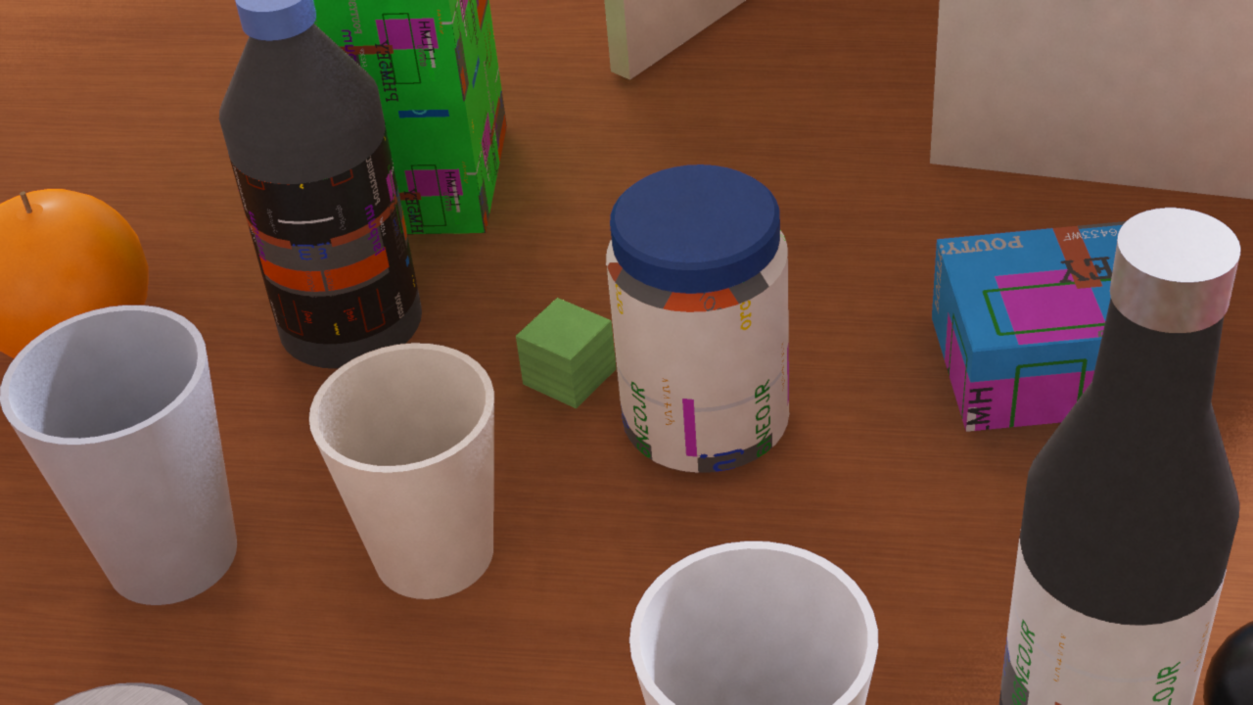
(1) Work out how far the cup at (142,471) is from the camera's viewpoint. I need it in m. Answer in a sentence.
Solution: The camera is 0.615 meters from the cup at (142,471).
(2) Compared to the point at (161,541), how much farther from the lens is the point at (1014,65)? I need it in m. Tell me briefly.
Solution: About 0.156 meters further away.
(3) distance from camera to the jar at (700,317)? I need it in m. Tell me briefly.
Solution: About 0.642 meters.
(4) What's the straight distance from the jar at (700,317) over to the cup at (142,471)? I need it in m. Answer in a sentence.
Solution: The distance is about 0.211 meters.
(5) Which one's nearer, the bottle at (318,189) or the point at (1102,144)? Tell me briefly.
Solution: The bottle at (318,189), by the look of it.
